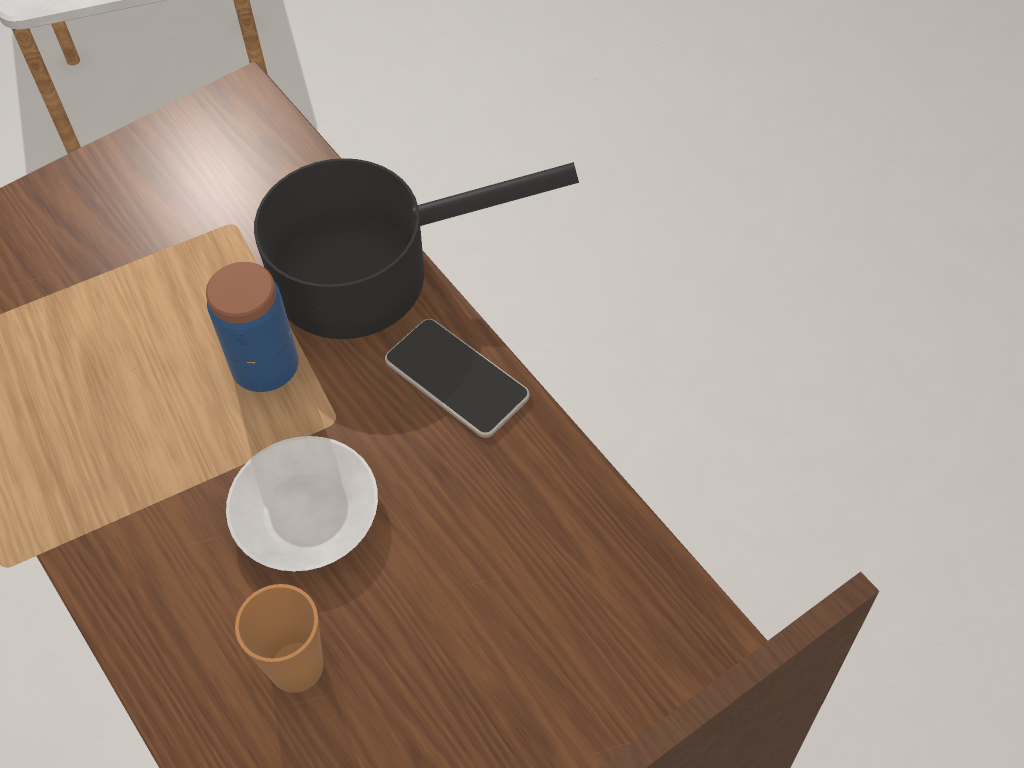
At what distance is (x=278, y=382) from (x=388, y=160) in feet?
4.59

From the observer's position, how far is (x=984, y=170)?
2.63 meters

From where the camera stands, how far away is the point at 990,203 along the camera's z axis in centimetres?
258.1

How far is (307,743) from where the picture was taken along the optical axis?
116.8 cm

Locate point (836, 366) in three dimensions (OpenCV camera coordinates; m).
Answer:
(0.582, -0.031, 2.387)

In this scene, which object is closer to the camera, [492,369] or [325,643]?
[325,643]

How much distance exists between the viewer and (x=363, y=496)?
1283 mm

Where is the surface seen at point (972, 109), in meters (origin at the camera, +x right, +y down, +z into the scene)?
(0.939, -0.560, 2.715)

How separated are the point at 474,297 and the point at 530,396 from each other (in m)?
1.15

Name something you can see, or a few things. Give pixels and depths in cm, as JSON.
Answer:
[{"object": "jar", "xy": [252, 326], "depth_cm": 126.8}, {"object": "plate", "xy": [301, 503], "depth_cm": 129.2}]

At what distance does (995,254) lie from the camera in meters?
2.51

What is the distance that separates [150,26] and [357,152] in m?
0.61

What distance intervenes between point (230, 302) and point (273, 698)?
369mm

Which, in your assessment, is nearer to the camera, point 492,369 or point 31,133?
point 492,369

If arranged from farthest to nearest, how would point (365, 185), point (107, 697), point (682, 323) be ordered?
point (682, 323) → point (107, 697) → point (365, 185)

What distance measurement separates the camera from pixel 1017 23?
2.85 metres

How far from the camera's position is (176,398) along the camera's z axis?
53.78 inches

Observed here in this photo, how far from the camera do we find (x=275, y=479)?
1.30m
